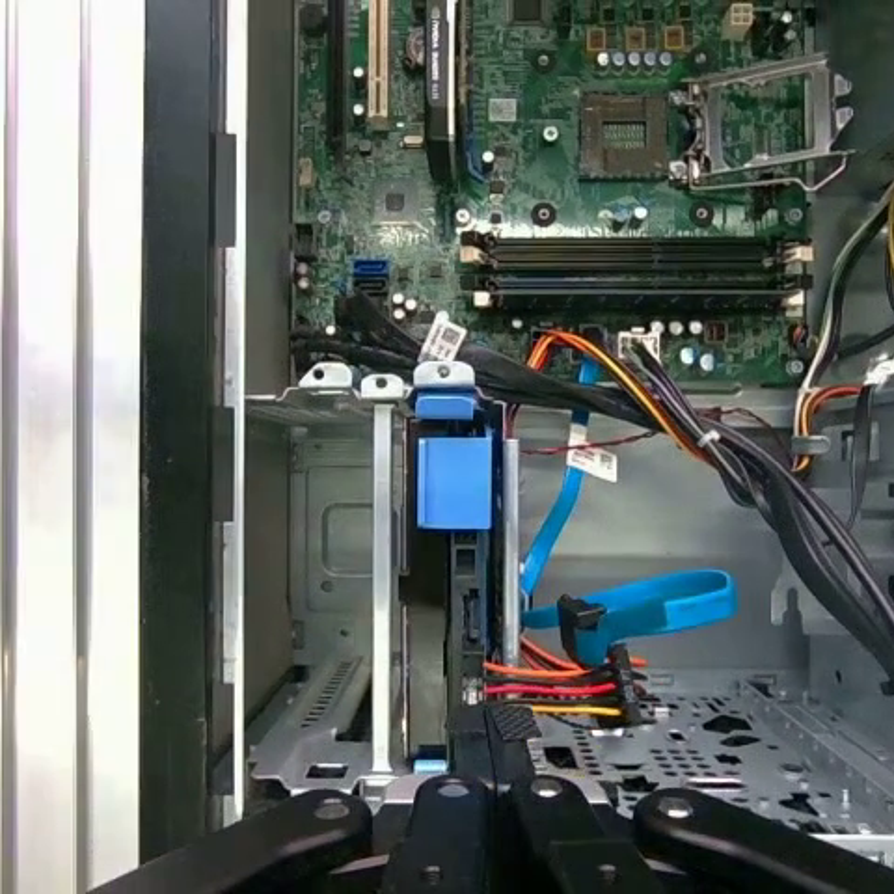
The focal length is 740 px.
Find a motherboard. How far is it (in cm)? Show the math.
Position in the image: (507, 157)
Endpoints: (295, 185), (809, 196)
Span in pixels = √((809 − 295)² + (196 − 185)²) = 514 px
Physical span ≈ 24.3 cm
Distance from the camera = focal length × physical span / span in pixels = 740 × 24.3 / 514 = 35.0 cm
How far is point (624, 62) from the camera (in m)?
0.35
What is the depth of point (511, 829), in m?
0.11
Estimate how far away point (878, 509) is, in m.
0.35
